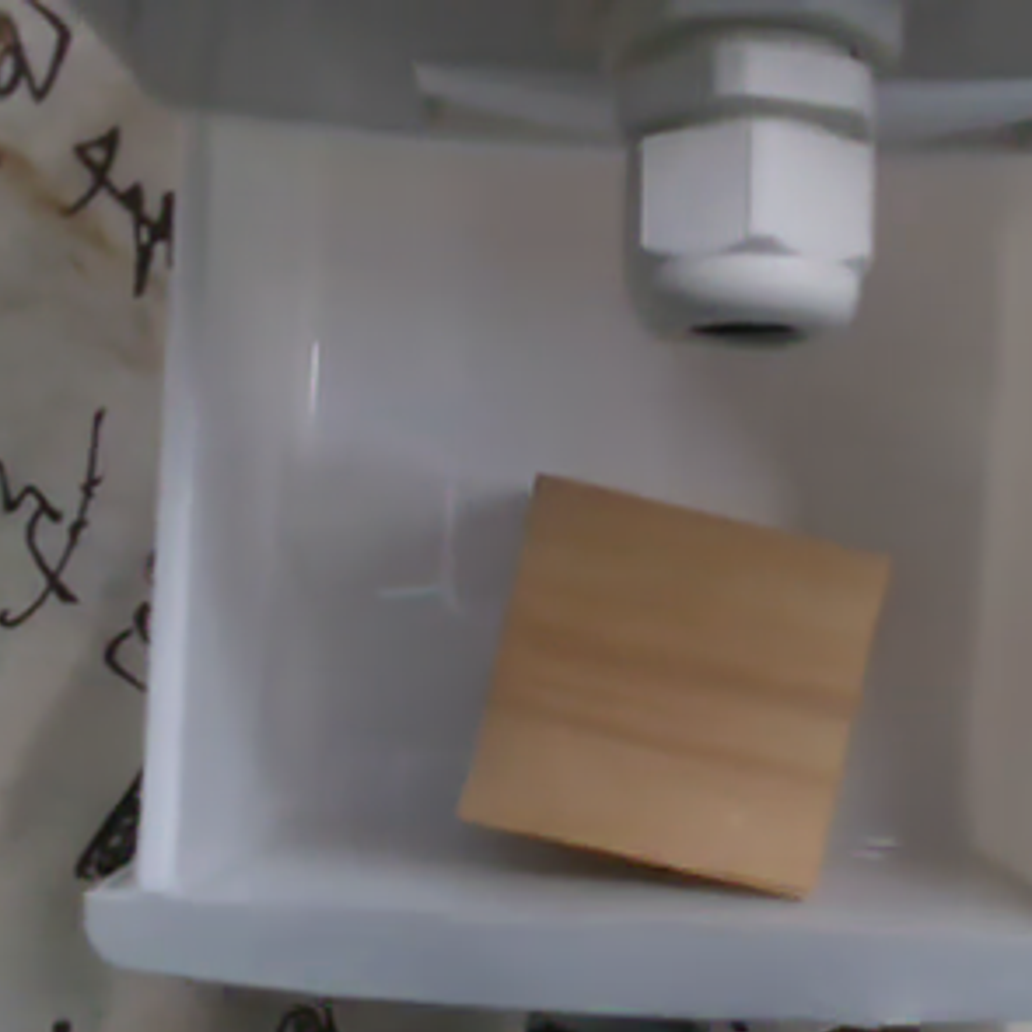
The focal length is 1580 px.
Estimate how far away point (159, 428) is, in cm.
32.1
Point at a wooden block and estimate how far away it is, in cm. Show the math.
Position in the image: (690, 617)
Endpoints: (501, 647), (848, 728)
Size in the image = sqrt((848 - 501)^2 + (728 - 647)^2) = 356 px
True size ≈ 5.9 cm
Depth = focal length * true size / size in the image = 1580 * 5.9 / 356 = 26.2 cm
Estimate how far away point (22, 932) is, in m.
0.32
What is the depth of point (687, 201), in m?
0.16
